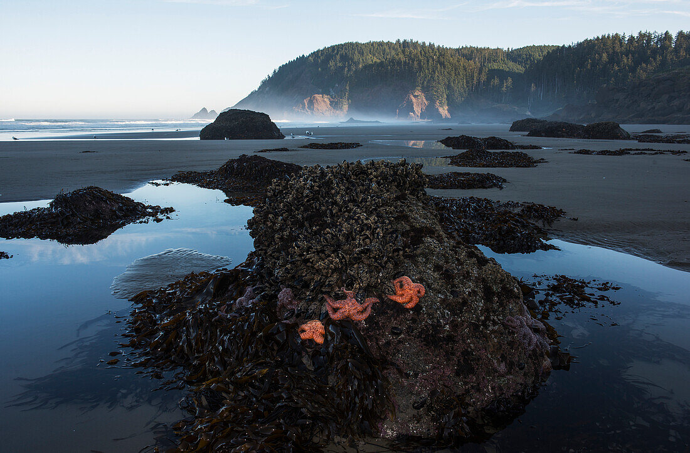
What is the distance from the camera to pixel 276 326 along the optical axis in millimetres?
2721

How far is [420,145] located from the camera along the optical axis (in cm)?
2544

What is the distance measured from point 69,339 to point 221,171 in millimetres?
9807

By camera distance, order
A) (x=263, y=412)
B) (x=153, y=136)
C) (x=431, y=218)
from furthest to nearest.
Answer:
(x=153, y=136) → (x=431, y=218) → (x=263, y=412)

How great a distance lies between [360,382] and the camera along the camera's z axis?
2346 millimetres

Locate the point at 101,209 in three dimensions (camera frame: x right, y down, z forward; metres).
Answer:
(-4.29, -0.30, 7.14)

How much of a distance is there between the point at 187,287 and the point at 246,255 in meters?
1.35

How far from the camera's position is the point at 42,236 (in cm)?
618

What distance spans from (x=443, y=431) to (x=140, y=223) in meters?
6.34

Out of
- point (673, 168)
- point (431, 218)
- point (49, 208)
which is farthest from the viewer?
point (673, 168)

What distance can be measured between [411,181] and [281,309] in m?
1.74

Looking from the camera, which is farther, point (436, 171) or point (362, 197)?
point (436, 171)

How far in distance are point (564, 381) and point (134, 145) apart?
2697 centimetres

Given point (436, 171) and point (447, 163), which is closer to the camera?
point (436, 171)

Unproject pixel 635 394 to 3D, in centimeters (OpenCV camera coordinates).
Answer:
(177, 103, 247)

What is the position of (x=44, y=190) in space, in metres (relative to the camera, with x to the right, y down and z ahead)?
(-7.25, -0.86, 9.75)

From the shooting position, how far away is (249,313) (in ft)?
9.63

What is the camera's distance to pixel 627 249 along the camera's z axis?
16.8 feet

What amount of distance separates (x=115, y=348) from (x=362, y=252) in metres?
2.01

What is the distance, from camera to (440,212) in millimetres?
5801

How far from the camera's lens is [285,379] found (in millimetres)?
2416

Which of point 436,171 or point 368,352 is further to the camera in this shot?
point 436,171

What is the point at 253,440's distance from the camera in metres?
2.04
